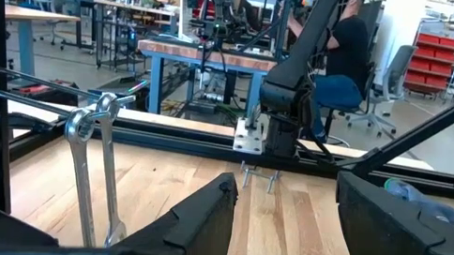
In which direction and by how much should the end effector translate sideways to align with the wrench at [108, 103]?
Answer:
Left 11.7 cm.
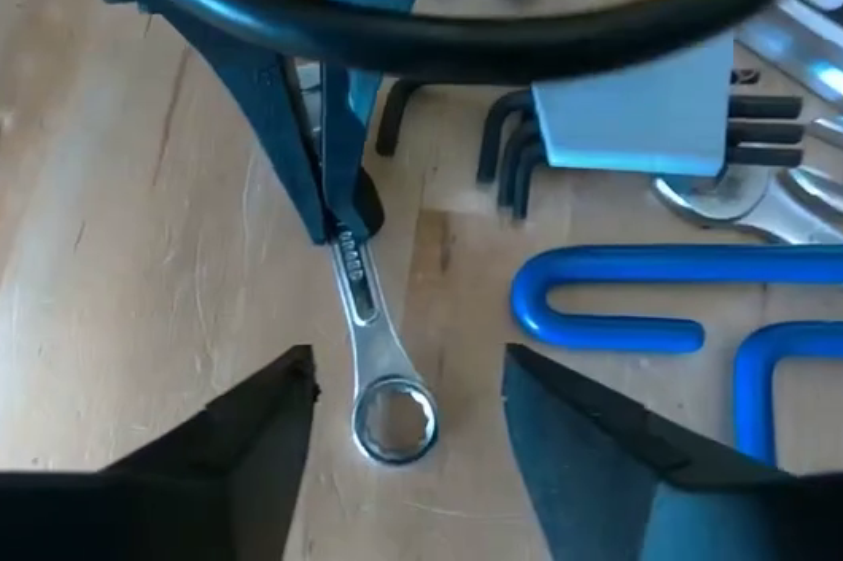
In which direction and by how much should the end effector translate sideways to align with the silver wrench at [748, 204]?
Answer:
Right 9.1 cm.
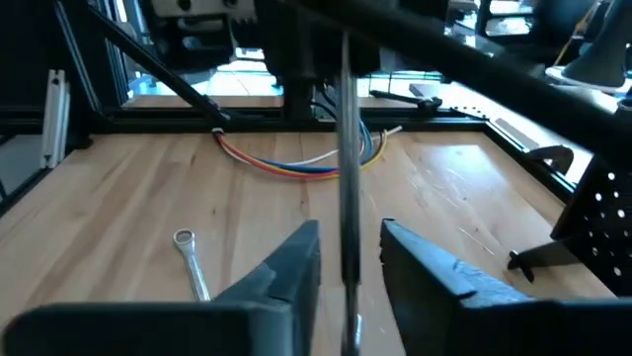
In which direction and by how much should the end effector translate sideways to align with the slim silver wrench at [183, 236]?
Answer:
Left 16.8 cm.
